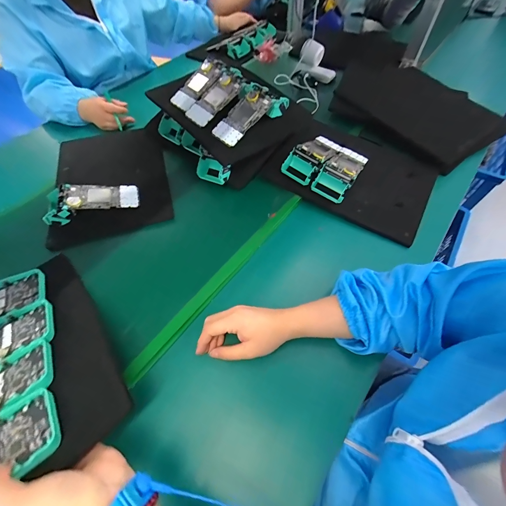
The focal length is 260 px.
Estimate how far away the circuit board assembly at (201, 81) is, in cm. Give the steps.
Opposite edges: (220, 61), (178, 108)
Actual span ≈ 15.0 cm
Apparent span = √((220 - 178)² + (108 - 61)²) = 63 px
Depth = focal length · actual span / apparent span = 260 · 15.0 / 63 = 61.9 cm
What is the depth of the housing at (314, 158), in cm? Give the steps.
Opposite edges: (326, 138), (290, 178)
Actual span ≈ 12.0 cm
Apparent span = √((326 - 290)² + (178 - 138)²) = 54 px
Depth = focal length · actual span / apparent span = 260 · 12.0 / 54 = 57.8 cm
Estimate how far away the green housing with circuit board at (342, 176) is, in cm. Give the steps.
Opposite edges: (353, 151), (323, 197)
Actual span ≈ 12.0 cm
Apparent span = √((353 - 323)² + (197 - 151)²) = 55 px
Depth = focal length · actual span / apparent span = 260 · 12.0 / 55 = 56.7 cm
